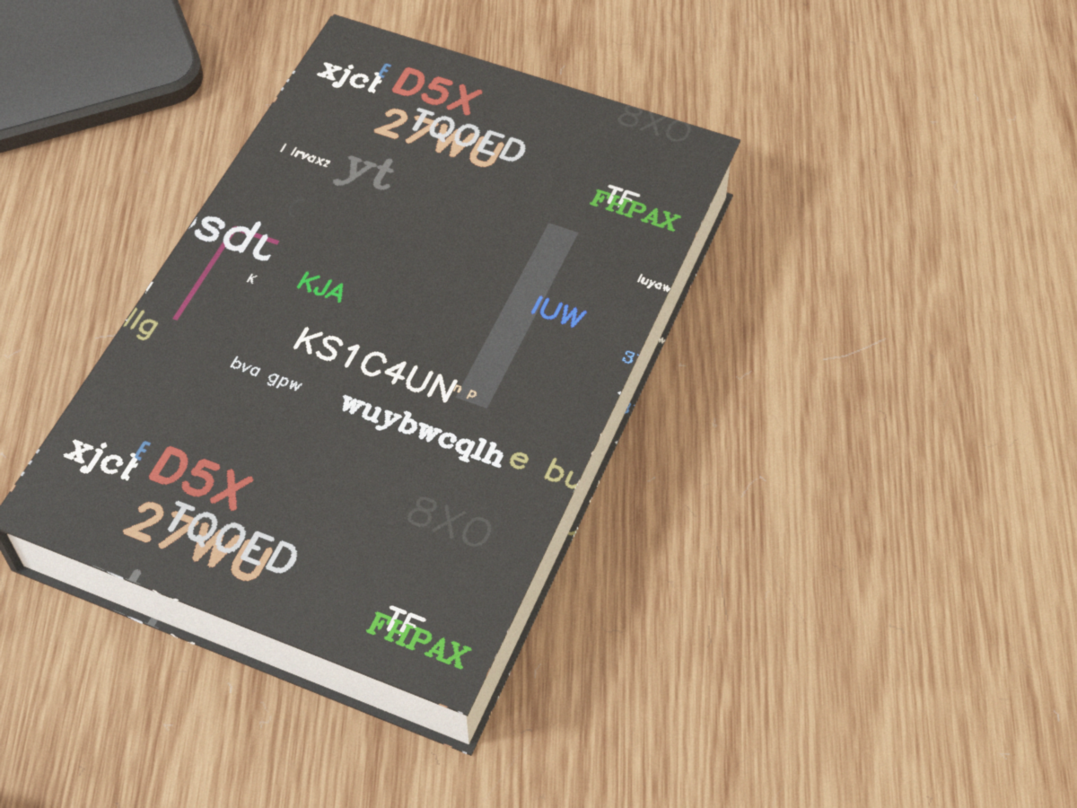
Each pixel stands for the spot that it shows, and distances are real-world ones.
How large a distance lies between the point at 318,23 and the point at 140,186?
7.6 cm

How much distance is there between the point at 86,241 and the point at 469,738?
0.18 m

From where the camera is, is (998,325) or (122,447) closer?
(122,447)

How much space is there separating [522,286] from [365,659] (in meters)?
0.11

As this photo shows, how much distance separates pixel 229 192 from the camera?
17.95 inches

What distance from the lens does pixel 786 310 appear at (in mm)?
464

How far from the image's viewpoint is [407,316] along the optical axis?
434 millimetres

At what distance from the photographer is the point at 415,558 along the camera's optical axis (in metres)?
0.40

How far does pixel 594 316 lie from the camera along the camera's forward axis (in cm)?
43.4

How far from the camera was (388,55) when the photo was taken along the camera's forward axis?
1.582ft

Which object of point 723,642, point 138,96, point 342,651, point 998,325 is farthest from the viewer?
point 138,96

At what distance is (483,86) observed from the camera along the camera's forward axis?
18.73 inches

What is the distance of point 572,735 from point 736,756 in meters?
0.04

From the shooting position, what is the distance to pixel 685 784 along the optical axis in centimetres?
39.3

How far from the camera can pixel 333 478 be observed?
0.41m

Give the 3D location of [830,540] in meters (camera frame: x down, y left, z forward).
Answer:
(0.033, -0.070, 0.426)

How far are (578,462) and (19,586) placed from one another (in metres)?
0.14

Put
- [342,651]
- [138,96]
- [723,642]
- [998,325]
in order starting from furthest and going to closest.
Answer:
[138,96]
[998,325]
[723,642]
[342,651]

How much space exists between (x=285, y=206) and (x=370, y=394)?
0.06 m

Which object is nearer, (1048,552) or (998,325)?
(1048,552)

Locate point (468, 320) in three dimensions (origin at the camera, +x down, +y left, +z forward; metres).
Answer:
(-0.020, 0.017, 0.433)

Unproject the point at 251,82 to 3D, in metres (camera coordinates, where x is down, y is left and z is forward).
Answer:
(-0.093, 0.083, 0.509)

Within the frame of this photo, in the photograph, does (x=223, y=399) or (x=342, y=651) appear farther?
(x=223, y=399)
